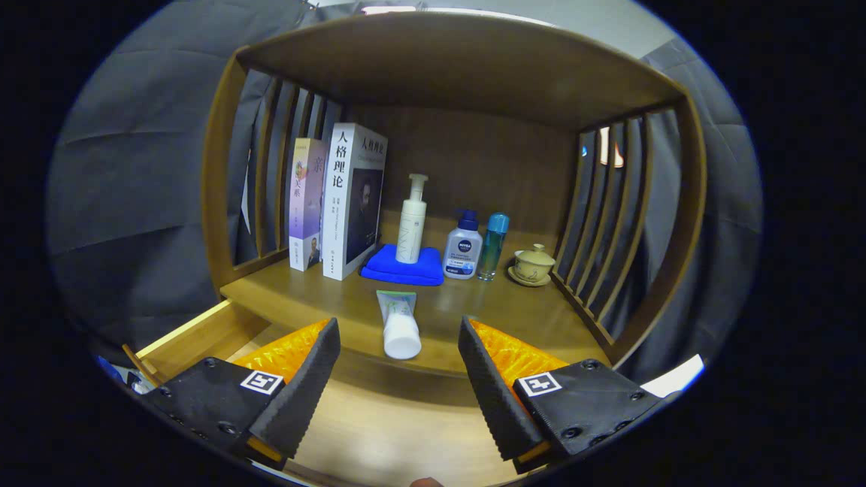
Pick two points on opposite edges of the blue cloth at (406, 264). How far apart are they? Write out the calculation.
True span ~ 12.2 cm
Edge pixels: (368, 261), (440, 267)
Apparent span = sqrt((440 - 368)**2 + (267 - 261)**2) = 72 px
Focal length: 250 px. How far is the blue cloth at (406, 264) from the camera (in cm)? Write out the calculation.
Distance from the camera = focal length * true span / apparent span = 250 * 12.2 / 72 = 42.4 cm
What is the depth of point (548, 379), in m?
0.062
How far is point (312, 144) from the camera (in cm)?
33.7
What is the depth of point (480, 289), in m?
0.385
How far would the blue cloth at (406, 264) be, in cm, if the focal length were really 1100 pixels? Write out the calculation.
Distance from the camera = focal length * true span / apparent span = 1100 * 12.2 / 72 = 186.4 cm
